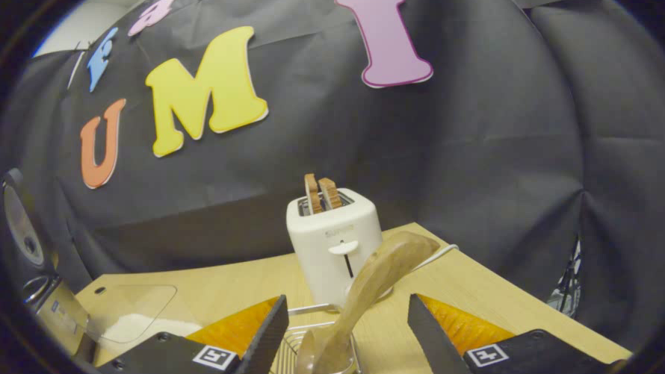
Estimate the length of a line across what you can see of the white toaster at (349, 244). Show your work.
True size ≈ 11.9 cm
Edges: (298, 258), (382, 236)
Size in pixels = √((382 − 298)² + (258 − 236)²) = 87 px
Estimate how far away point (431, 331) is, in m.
0.106
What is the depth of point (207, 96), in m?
0.463
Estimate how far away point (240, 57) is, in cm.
43.4
